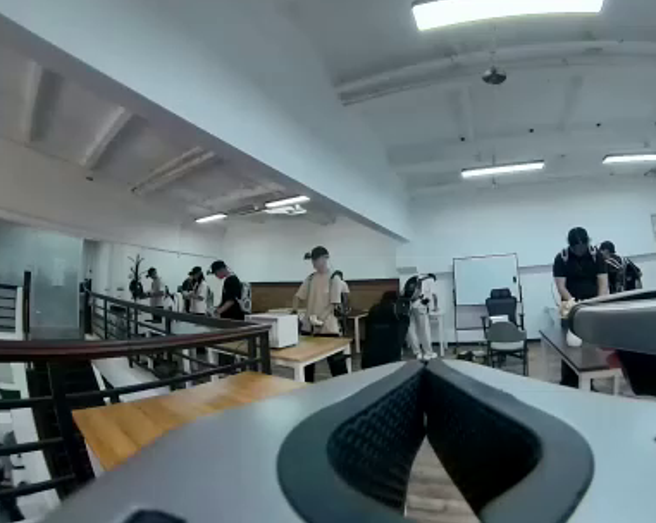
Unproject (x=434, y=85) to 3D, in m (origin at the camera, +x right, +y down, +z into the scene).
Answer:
(0.981, -1.820, 2.147)

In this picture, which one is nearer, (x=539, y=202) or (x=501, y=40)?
(x=501, y=40)

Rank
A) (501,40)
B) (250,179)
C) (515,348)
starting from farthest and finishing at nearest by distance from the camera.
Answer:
(250,179)
(515,348)
(501,40)

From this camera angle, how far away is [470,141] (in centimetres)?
324.1

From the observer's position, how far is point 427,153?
3771 mm

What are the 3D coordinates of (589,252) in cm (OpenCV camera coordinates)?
(227.1, -2.8, 154.4)

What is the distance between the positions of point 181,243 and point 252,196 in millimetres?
2303

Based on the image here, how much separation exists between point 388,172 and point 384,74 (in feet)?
5.86

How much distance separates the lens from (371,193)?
3408 mm

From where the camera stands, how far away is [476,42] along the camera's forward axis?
67.61 inches

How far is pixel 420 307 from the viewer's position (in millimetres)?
3653

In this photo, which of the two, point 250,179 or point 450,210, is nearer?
point 450,210

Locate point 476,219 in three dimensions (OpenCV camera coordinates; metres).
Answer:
(2.674, -0.762, 4.191)

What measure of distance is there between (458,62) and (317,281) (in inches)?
109.47

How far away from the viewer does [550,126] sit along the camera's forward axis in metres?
2.48

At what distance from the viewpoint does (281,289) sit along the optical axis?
6.26 m

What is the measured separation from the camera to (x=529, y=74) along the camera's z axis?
1.68 m

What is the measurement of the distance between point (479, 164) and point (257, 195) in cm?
464.2

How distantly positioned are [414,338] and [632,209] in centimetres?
471.0

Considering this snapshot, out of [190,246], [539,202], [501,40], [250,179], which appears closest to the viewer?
[501,40]

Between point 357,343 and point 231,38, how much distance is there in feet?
15.42

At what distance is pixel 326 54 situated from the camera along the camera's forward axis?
229.0 cm

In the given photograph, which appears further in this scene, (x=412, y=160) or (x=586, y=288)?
(x=412, y=160)
